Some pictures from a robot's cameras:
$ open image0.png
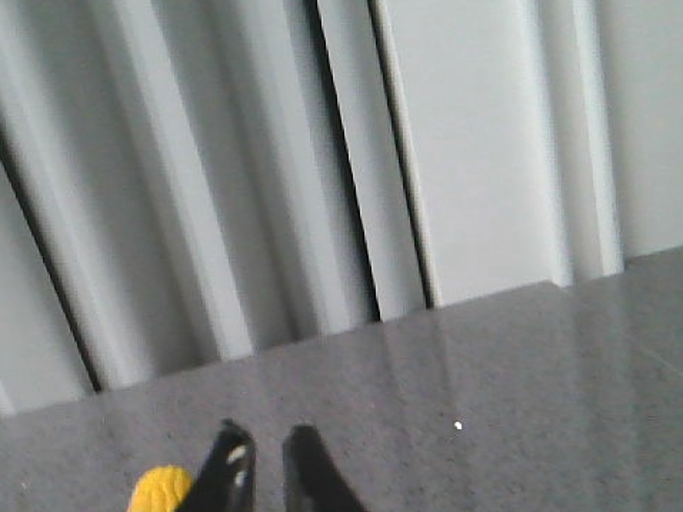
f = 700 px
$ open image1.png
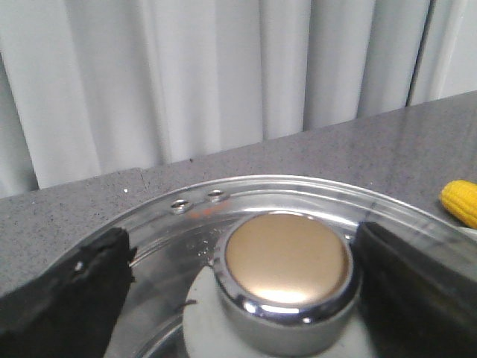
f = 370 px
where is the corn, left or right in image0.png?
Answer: Left
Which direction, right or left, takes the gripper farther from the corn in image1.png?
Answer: Left
